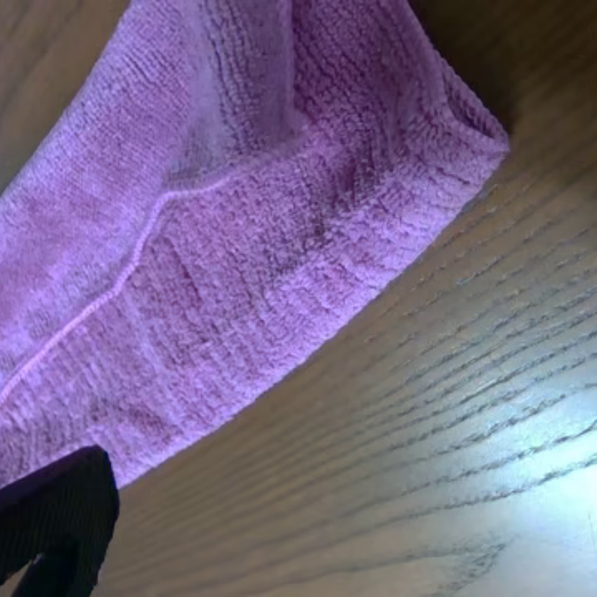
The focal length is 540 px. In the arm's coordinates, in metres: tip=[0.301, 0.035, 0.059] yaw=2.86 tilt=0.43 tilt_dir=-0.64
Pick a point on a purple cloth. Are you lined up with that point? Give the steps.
Purple cloth: at (272, 146)
Spot straight below the gripper: (465, 354)
Offset right in the image ≈ -0.045 m
Offset up in the image ≈ 0.058 m
Image right, in the arm's axes = (cos(yaw), sin(yaw)) = (cos(2.86), sin(2.86)) = (-0.961, 0.278)
Image up, in the arm's axes = (-sin(yaw), cos(yaw)) = (-0.278, -0.961)
Move = offset right × image right + offset up × image up = -0.045 × (-0.961, 0.278) + 0.058 × (-0.278, -0.961) = (0.027, -0.068) m
Goal = tip + move = (0.301, 0.035) + (0.027, -0.068) = (0.328, -0.033) m
Distance to move = √(0.027² + (-0.068)²) = 0.073 m
Lined up (within 0.02 m)? 0.073 ≥ 0.02, so no
